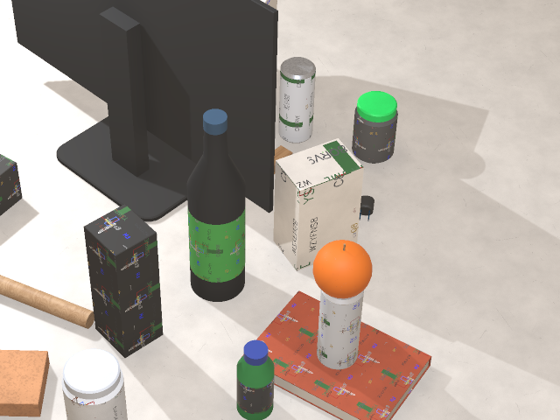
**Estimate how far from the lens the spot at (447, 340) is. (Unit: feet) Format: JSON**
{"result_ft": 5.8}

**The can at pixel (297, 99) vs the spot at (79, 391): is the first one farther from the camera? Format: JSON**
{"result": true}

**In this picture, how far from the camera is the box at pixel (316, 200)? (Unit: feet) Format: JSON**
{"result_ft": 5.8}

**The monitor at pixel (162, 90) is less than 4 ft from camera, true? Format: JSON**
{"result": false}

